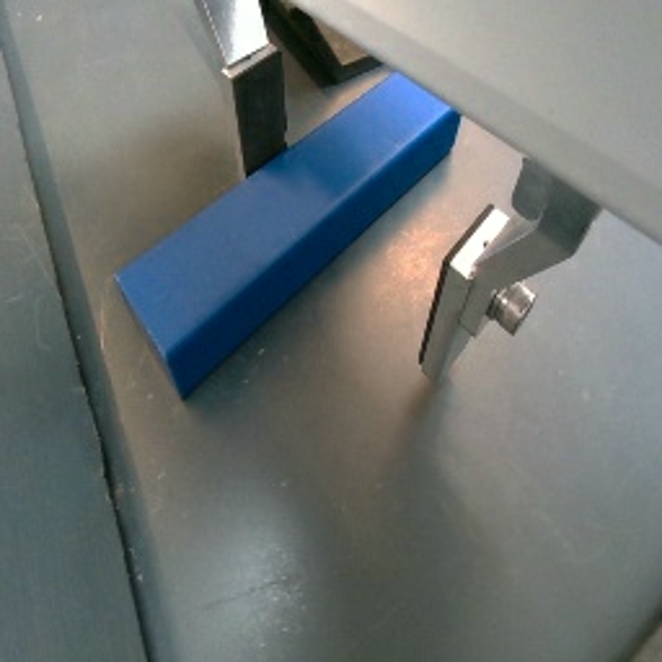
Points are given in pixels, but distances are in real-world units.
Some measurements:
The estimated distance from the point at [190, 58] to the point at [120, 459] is 0.174 m.
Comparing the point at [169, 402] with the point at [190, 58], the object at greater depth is the point at [190, 58].
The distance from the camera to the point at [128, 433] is 0.127 m.
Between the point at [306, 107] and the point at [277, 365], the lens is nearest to the point at [277, 365].
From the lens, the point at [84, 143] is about 0.188 m away.
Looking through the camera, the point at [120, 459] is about 0.124 m away.
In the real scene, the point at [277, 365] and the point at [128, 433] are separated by 0.050 m, point to point.
